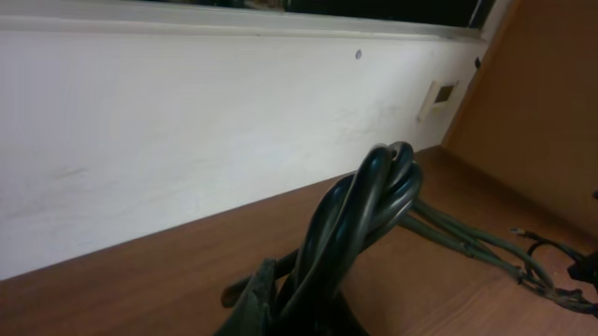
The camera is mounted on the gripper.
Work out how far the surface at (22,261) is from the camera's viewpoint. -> about 46.1 cm
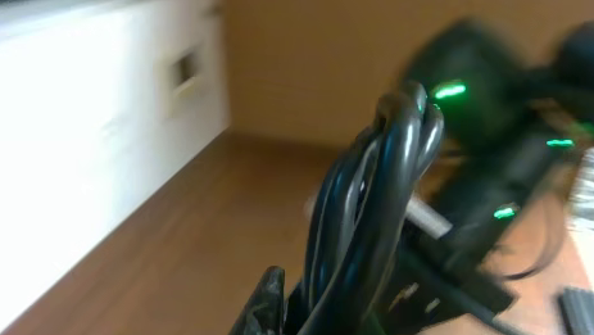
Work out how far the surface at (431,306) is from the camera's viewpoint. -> about 28.6 cm
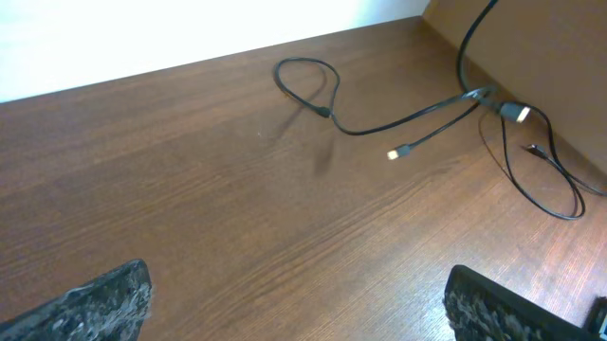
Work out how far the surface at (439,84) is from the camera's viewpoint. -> about 75.6 cm
